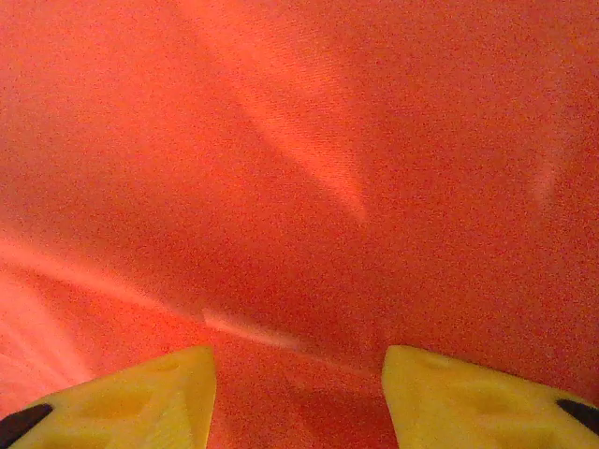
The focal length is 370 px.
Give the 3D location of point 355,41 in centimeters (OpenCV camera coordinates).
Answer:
(1.1, -3.3, 6.6)

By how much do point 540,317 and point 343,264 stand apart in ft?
0.13

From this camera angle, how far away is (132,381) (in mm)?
72

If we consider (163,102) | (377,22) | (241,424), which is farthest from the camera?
(241,424)

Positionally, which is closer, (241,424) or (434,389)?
(434,389)

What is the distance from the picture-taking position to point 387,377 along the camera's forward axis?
89 millimetres

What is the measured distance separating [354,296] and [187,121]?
55 mm

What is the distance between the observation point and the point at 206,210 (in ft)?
0.30

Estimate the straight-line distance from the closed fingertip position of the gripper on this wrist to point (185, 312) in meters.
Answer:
0.04

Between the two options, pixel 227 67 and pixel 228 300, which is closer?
pixel 227 67

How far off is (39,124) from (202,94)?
0.06 meters

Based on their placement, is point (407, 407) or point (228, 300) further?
point (228, 300)

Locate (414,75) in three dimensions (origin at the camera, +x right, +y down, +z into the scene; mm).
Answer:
(21, -26, 64)

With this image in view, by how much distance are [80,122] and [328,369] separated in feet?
0.30

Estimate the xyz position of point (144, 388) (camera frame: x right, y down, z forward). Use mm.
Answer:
(-29, 31, 70)

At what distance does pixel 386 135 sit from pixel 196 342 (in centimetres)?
8.0

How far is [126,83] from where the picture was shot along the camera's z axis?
88mm

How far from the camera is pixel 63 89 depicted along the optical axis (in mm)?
96

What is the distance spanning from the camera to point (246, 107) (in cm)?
7.8

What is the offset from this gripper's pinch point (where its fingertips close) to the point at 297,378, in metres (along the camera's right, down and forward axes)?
(-0.001, 0.006, 0.005)

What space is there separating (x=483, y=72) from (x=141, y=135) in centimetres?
7.6

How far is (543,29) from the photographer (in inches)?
2.18

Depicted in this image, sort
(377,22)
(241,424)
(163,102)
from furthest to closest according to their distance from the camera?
(241,424), (163,102), (377,22)

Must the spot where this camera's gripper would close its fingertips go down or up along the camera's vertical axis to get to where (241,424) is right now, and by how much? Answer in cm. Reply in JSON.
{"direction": "down", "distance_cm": 2.7}

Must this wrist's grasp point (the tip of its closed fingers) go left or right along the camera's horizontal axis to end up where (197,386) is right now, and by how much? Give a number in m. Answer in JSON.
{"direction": "left", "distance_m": 0.023}

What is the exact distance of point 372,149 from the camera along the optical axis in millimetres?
71

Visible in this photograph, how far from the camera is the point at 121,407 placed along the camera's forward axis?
0.237ft
